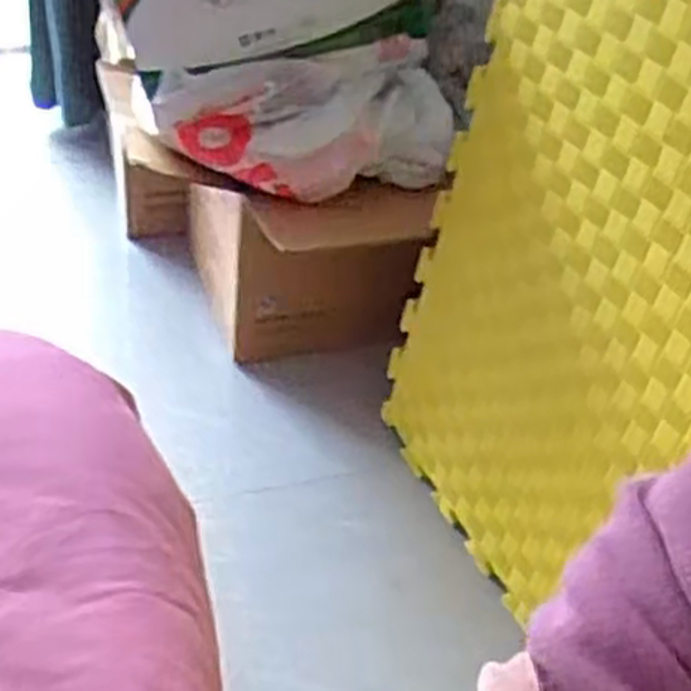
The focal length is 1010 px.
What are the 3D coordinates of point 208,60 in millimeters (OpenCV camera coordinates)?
(-156, -324, 1119)

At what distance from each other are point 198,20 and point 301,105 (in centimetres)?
15.6

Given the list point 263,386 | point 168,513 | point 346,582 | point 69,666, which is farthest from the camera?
point 263,386

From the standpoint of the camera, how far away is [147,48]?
3.603 feet

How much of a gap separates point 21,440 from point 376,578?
0.646 m

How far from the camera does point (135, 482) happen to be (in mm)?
624

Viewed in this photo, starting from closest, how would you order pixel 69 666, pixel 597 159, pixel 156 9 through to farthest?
pixel 69 666
pixel 597 159
pixel 156 9

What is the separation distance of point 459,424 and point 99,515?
656 millimetres

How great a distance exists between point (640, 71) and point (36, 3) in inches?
45.62

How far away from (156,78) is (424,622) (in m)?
0.683

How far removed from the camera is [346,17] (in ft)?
3.778

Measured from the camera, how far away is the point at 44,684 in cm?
48.8

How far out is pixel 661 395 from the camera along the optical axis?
2.983 feet

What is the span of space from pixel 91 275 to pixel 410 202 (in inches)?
22.19

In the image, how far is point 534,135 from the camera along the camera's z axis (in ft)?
3.298

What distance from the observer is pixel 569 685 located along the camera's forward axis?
1.085 ft

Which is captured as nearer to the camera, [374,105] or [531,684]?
[531,684]

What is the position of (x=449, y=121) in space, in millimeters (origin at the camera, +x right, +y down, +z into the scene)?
(130, -280, 1251)

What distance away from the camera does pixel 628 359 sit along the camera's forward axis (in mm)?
932

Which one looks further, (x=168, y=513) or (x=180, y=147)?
(x=180, y=147)

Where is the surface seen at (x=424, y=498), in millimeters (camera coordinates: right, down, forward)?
(96, 188, 1267)

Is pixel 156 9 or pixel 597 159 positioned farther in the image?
pixel 156 9

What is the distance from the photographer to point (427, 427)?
122.7 cm
